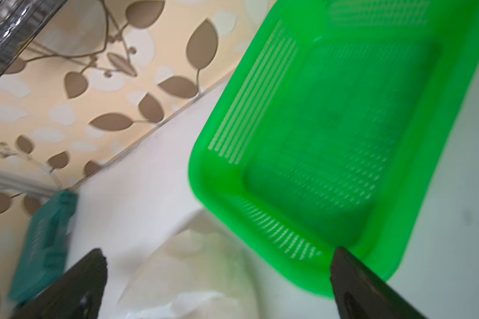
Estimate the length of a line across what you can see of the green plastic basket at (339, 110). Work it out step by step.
Actual span ~ 27.6 cm
Opposite edges: (244, 56), (447, 138)
Span in pixels = sqrt((447 - 244)**2 + (138 - 56)**2) = 219 px
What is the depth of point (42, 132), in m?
0.589
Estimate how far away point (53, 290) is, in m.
0.071
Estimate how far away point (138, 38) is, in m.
0.478
